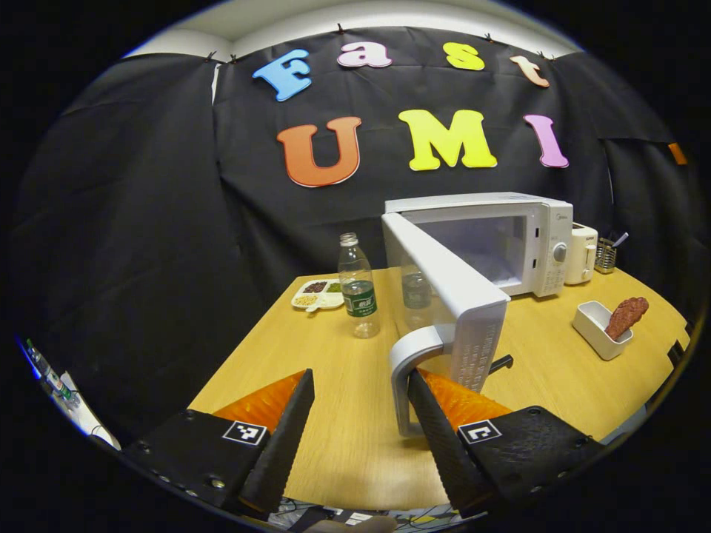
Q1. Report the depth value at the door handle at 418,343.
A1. 5.1 inches

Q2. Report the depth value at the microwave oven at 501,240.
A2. 19.6 inches

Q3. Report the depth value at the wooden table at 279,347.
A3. 17.1 inches

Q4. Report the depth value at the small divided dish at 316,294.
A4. 24.4 inches

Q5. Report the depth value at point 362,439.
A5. 8.6 inches

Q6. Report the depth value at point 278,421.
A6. 3.1 inches

